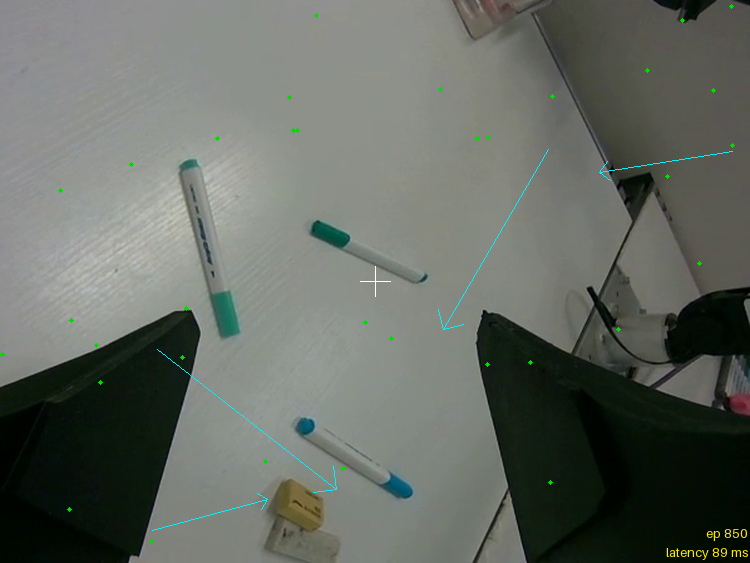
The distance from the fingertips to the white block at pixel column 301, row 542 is 25.8 cm.
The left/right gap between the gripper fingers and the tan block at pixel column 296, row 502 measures 3.3 cm to the left.
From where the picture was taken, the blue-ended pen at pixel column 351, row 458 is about 37.8 cm away.
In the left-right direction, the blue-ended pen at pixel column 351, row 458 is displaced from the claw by 0.5 cm to the right.
